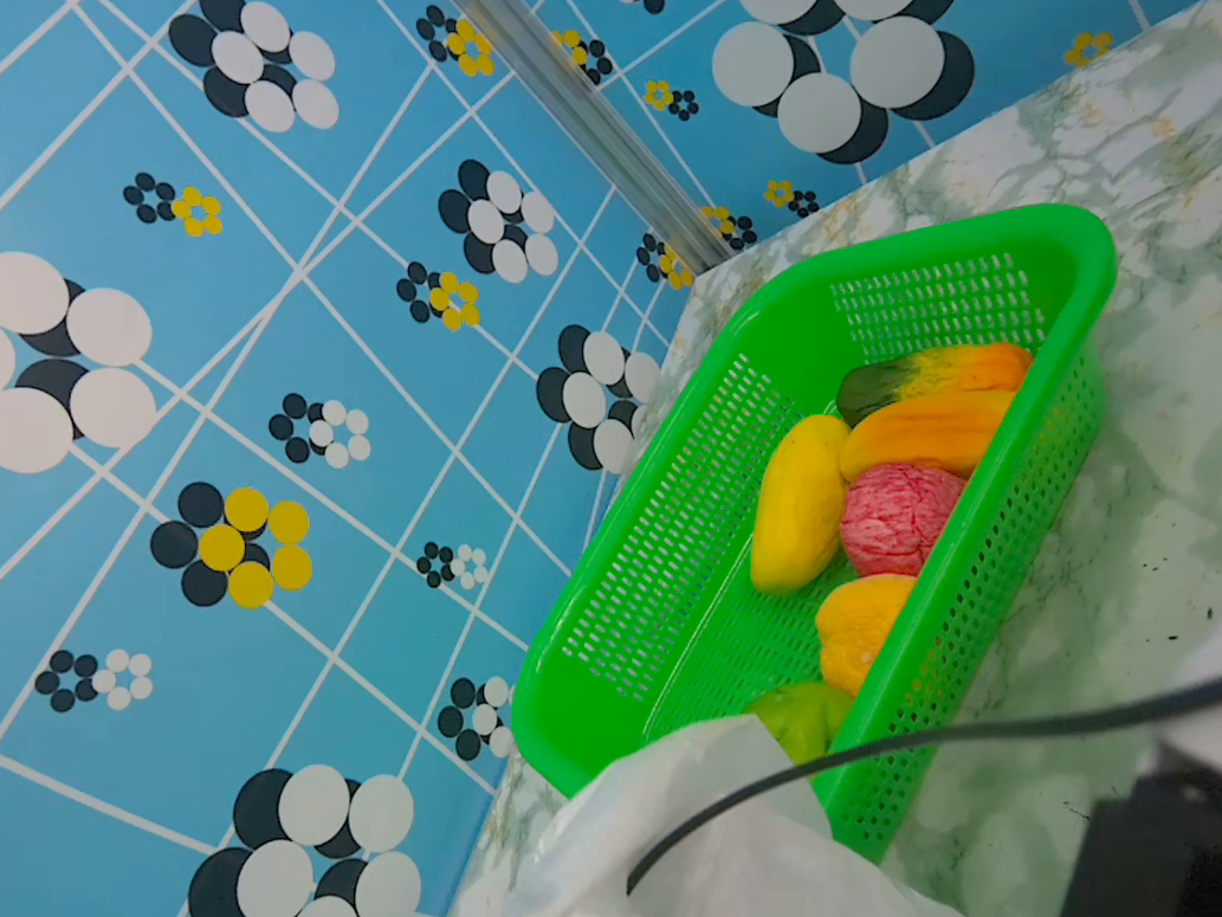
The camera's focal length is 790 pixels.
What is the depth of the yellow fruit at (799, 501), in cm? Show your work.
Physical size ≈ 11.0 cm
Edge pixels: (790, 592), (809, 417)
Size in the image = √((809 − 790)² + (592 − 417)²) = 176 px
Distance = focal length × physical size ÷ size in the image = 790 × 11.0 ÷ 176 = 49.4 cm
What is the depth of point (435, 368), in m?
0.73
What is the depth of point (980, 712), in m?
0.39
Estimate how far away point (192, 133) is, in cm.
63.1
